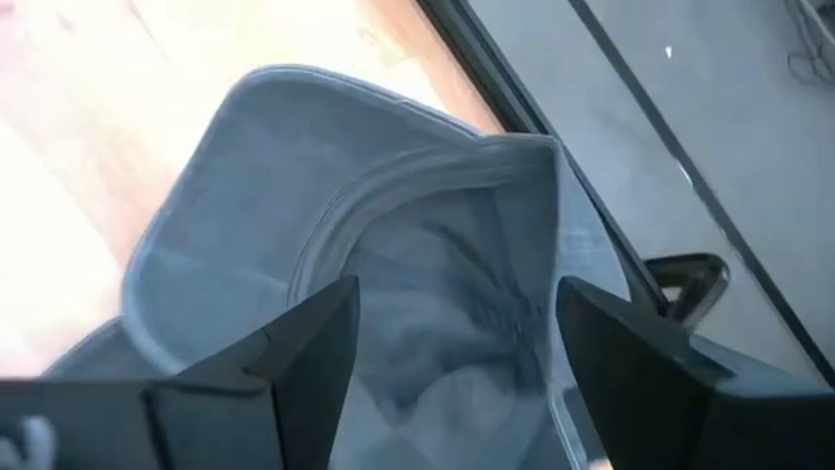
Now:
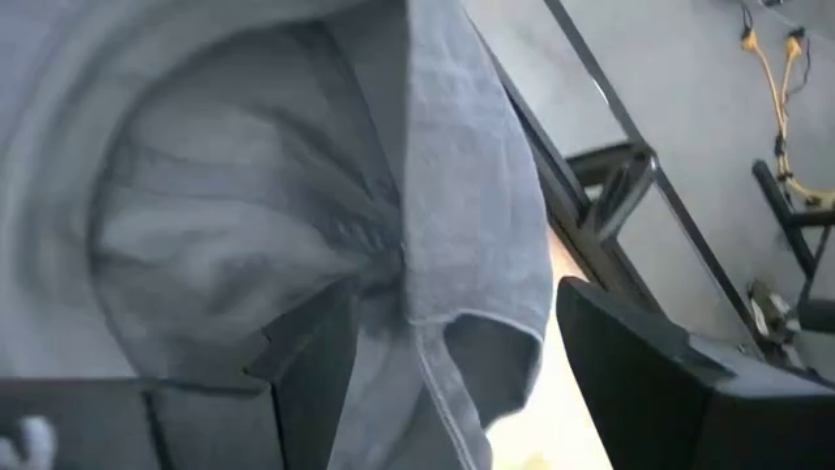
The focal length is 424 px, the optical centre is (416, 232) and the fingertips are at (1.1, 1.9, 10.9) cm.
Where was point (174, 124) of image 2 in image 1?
[384, 237]
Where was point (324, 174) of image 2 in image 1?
[471, 273]
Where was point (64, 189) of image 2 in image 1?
[325, 277]
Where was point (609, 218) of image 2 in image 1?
[688, 316]
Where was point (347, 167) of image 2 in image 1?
[485, 268]
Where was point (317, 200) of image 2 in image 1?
[466, 291]
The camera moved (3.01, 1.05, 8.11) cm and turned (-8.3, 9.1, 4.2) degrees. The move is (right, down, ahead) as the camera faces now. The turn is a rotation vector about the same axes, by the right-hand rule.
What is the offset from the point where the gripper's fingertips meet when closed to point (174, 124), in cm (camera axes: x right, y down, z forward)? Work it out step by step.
Match in image 1: (384, 237)
Lens distortion: small
Corrected for the turn = (384, 237) rotated by (8.3, -9.1, -4.2) degrees = (312, 179)
Shift in x = 312 − 174 = 138 px
Pixels from centre = 312 − 416 = -104 px
Depth = (focal length × move right − pixels from centre × move ahead) / shift = (424 × 3.01 − (-104) × 8.11) / 138 = (1276.24 − (-843.44)) / 138 = 2119.68 / 138 = 15.4 cm
Right of the camera = (x − centre x) × depth / focal length = (174 − 416) × 15.4 / 424 = -8.8 cm
Down from the camera = (y − centre y) × depth / focal length = (124 − 232) × 15.4 / 424 = -3.9 cm
Offset = (right, down, depth) − fingertips = (-8.8, -3.9, 15.4) − (1.1, 1.9, 10.9) = (-9.9, -5.8, 4.5) cm
Would closing now pinch that exact spot? no
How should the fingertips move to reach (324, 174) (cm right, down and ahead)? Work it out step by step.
Match in image 1: (471, 273)
Lens distortion: small
Corrected for the turn = (471, 273) rotated by (8.3, -9.1, -4.2) degrees = (404, 210)
Shift in x = 404 − 324 = 80 px
Pixels from centre = 404 − 416 = -12 px
Depth = (focal length × move right − pixels from centre × move ahead) / shift = (424 × 3.01 − (-12) × 8.11) / 80 = (1276.24 − (-97.32)) / 80 = 1373.56 / 80 = 17.2 cm
Right of the camera = (x − centre x) × depth / focal length = (324 − 416) × 17.2 / 424 = -3.7 cm
Down from the camera = (y − centre y) × depth / focal length = (174 − 232) × 17.2 / 424 = -2.4 cm
Offset = (right, down, depth) − fingertips = (-3.7, -2.4, 17.2) − (1.1, 1.9, 10.9) = (-4.8, -4.3, 6.3) cm
Would closing now pinch that exact spot? no
